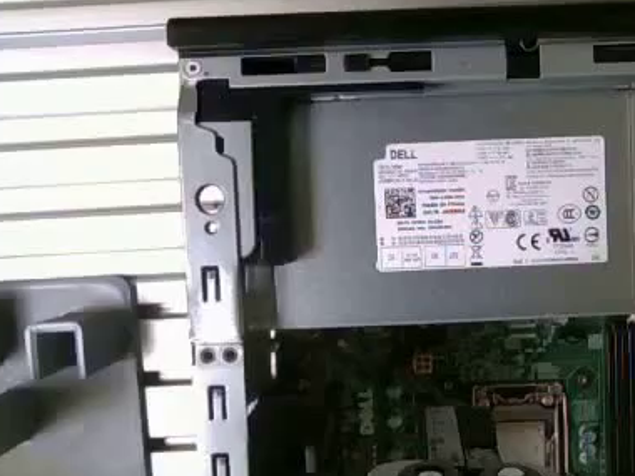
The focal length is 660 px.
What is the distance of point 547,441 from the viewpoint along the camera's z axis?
0.352 m

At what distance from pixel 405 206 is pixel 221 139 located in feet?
0.206

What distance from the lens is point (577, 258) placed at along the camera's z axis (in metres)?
0.214

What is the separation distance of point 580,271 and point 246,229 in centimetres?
11.1

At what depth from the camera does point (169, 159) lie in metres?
0.390

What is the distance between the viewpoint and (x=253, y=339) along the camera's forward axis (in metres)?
0.228

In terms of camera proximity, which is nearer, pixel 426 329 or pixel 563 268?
pixel 563 268

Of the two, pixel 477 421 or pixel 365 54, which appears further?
pixel 365 54

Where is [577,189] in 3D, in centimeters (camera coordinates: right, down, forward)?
(8.7, -1.6, 21.3)

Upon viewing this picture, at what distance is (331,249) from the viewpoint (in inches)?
8.82

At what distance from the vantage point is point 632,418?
344 millimetres

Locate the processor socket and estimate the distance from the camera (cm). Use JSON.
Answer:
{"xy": [515, 413], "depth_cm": 35.4}

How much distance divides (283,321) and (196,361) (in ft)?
0.102

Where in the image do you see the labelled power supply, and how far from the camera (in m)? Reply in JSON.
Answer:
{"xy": [455, 221], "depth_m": 0.219}

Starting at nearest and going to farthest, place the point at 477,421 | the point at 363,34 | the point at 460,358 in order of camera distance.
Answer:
1. the point at 477,421
2. the point at 363,34
3. the point at 460,358

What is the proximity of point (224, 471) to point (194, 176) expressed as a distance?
0.095 meters

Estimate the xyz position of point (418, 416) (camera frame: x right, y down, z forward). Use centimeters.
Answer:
(5.7, 10.0, 36.4)

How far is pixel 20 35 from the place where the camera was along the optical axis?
1.307 feet

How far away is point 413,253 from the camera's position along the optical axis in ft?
0.724
